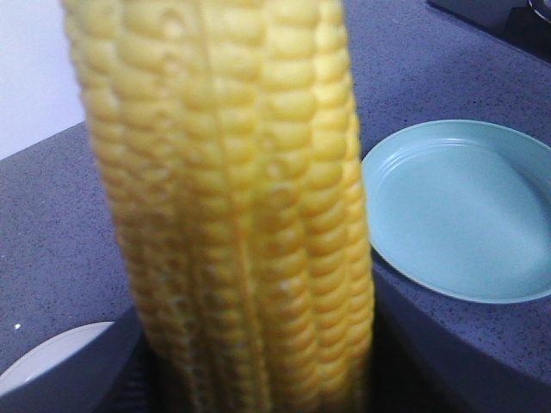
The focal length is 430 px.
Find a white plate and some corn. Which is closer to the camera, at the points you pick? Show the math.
White plate: at (62, 346), depth ~ 34.8 cm
Corn: at (219, 101), depth ~ 6.3 cm
Compare the depths: 6.3 < 34.8
Closer: corn
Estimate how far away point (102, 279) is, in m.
0.409
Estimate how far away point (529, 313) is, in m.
0.329
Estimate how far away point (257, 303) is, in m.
0.074
